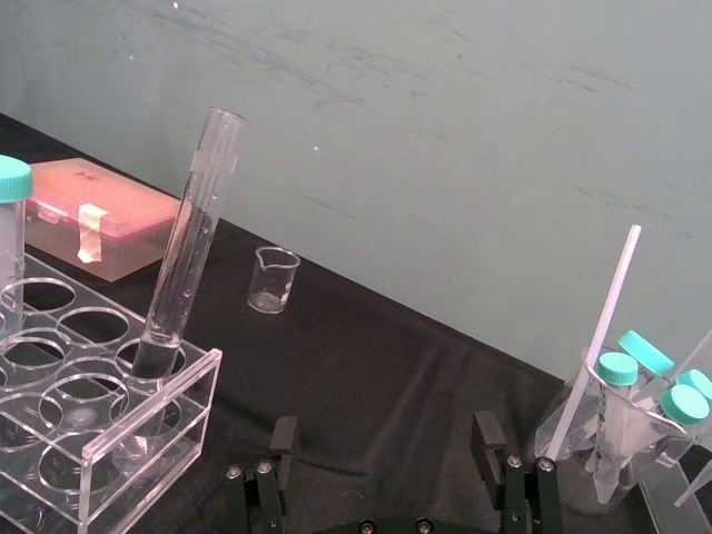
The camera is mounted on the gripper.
What is the longest measurement of the test tube seen at (214, 164)? Answer: ~4.7 in
Now determine: the tape strip seen at (90, 214) or the test tube seen at (214, 164), which is farther from the camera? Answer: the tape strip
